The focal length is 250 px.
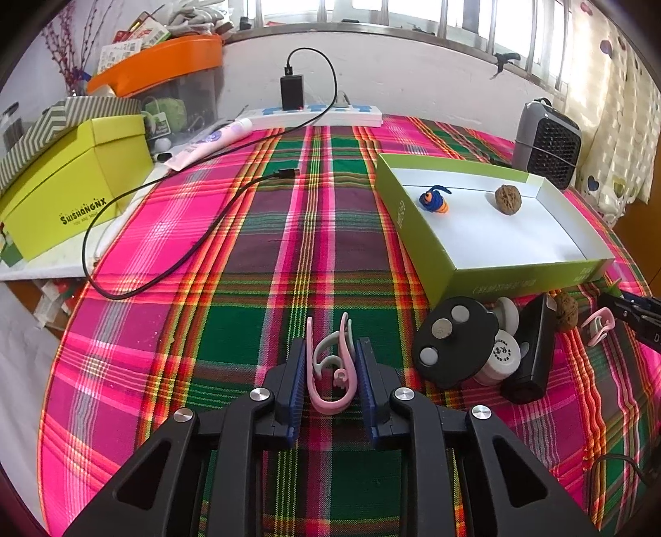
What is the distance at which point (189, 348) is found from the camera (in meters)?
0.126

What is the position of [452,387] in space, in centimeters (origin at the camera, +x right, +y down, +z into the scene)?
(6.3, 5.5, 11.2)

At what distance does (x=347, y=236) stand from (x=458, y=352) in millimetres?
111

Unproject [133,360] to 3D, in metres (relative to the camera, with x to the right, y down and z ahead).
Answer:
(-0.122, 0.049, 0.117)

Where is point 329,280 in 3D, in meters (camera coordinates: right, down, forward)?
(0.000, -0.001, 0.158)

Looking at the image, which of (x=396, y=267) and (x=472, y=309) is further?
(x=396, y=267)

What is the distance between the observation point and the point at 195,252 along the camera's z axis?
175 millimetres

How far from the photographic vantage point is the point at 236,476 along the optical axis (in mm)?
42

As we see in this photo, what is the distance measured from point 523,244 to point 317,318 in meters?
0.198

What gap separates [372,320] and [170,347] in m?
0.119

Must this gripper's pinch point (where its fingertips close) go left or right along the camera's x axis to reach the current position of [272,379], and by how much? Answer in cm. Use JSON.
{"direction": "left", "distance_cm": 2.0}

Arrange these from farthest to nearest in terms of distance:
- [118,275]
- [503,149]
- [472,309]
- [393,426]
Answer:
[503,149], [118,275], [472,309], [393,426]

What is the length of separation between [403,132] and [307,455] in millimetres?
441

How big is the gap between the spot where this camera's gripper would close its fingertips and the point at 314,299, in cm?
3.2

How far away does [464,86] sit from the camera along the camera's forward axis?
1.372 ft

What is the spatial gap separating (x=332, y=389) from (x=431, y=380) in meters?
0.048

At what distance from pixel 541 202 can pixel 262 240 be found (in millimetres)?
341

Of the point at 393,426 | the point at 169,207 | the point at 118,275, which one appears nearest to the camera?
the point at 393,426

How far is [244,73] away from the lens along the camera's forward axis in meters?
0.412

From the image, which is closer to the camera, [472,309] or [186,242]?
[472,309]

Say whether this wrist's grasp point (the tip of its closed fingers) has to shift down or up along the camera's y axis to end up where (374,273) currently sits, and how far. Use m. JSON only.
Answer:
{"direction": "up", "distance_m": 0.040}

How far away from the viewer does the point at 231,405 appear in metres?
0.068

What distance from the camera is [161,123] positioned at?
1.069ft

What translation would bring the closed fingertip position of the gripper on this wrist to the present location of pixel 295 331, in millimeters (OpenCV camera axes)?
(-19, -7, 5)

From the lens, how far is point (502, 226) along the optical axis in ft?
0.653

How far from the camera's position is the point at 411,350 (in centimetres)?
12.6

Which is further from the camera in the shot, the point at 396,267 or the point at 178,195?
the point at 178,195
